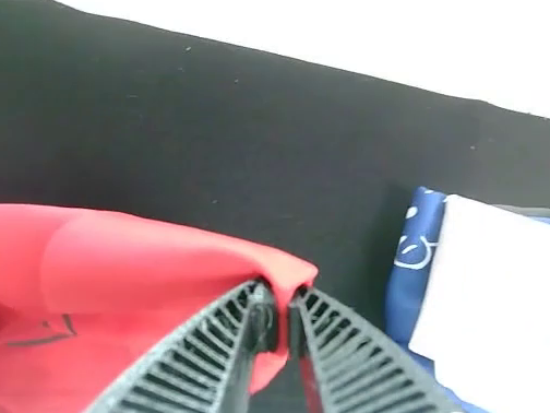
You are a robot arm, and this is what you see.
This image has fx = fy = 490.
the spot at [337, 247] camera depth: 36.2 centimeters
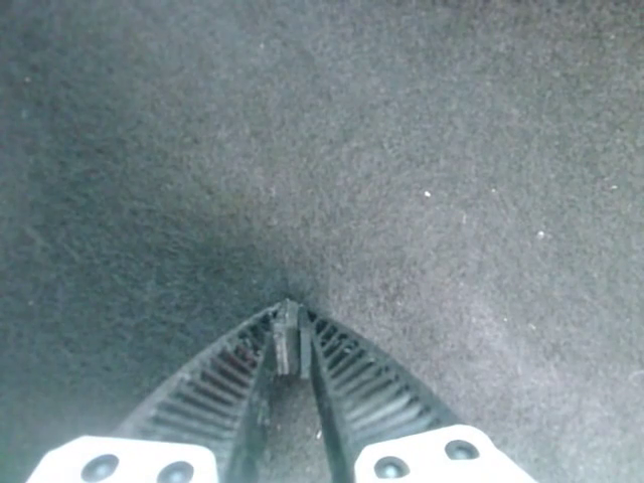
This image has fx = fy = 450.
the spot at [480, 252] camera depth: 13.3 centimeters
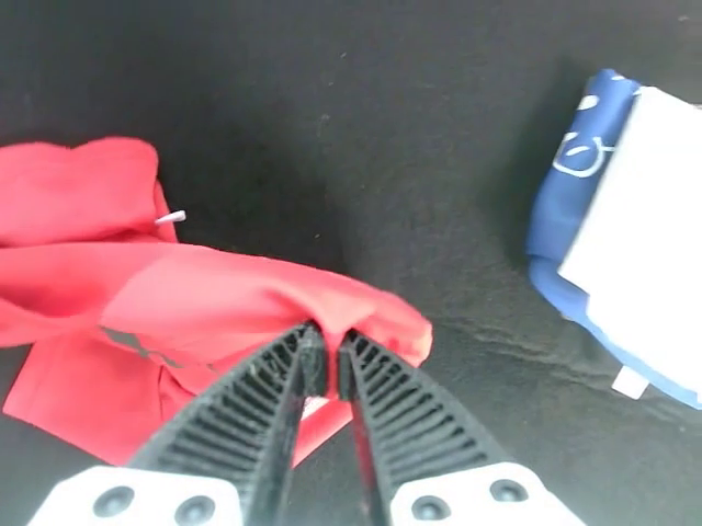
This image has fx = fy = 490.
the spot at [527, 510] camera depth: 7.4 centimeters
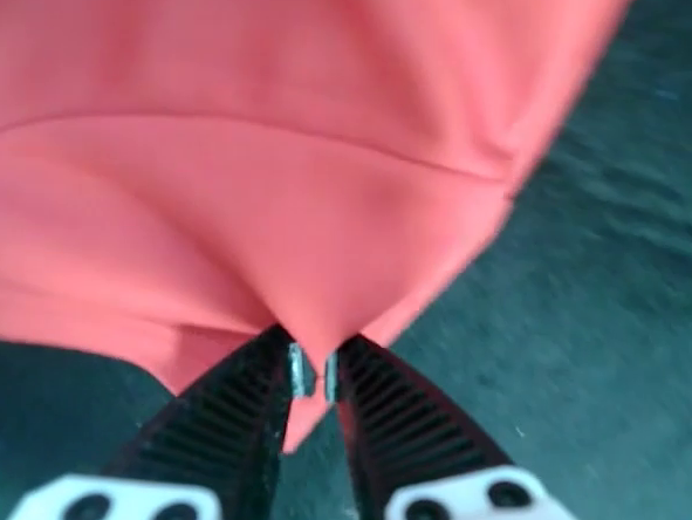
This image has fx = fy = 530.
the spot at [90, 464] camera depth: 19.5 centimeters
